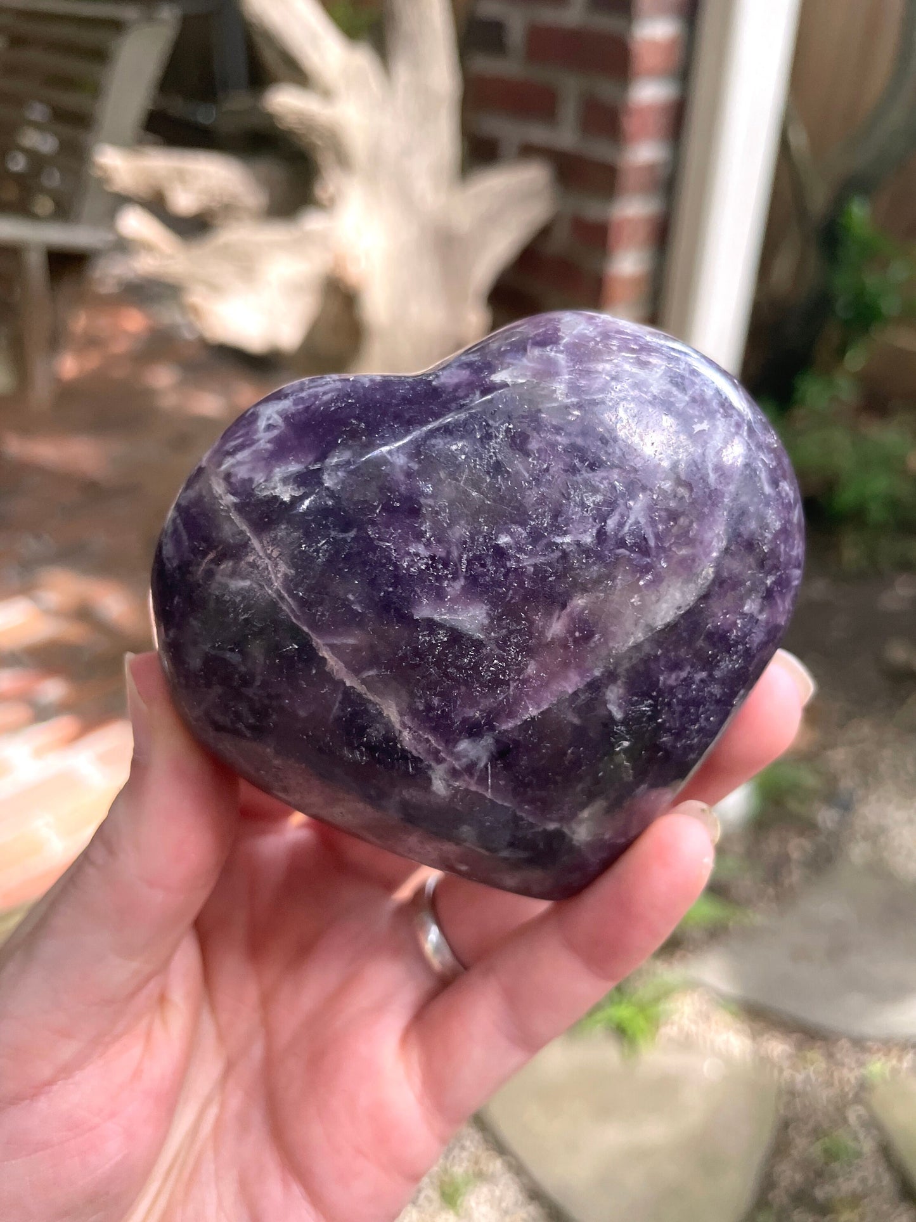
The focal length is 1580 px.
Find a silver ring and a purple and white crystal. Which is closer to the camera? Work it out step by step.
Silver ring: pixel (433, 934), depth: about 24.9 cm
Purple and white crystal: pixel (485, 591), depth: about 20.0 cm
Comparison: 20.0 < 24.9
Answer: purple and white crystal
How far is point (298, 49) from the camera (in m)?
0.32
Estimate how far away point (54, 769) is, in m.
0.35
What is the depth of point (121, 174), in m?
0.32
